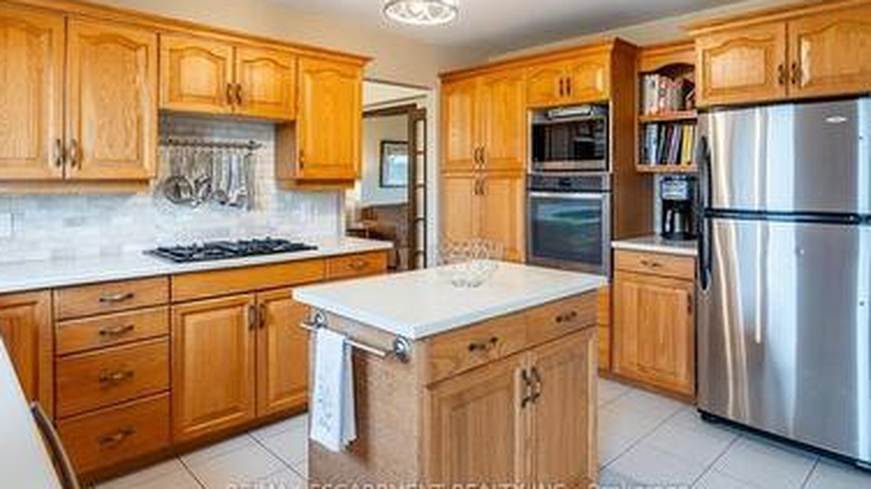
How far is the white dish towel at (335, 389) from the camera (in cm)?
172.4
